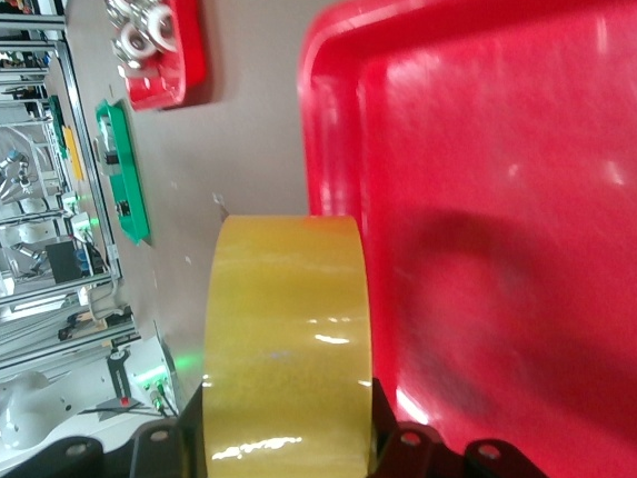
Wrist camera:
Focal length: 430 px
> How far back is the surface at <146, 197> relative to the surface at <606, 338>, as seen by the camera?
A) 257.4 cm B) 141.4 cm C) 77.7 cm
C)
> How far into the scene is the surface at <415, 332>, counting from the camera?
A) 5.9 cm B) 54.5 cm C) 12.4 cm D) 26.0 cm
D)
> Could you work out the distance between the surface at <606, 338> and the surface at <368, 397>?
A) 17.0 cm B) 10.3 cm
B)
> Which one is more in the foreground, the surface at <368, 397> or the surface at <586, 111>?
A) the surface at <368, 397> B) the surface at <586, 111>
A)
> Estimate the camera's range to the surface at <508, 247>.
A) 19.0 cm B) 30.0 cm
A)
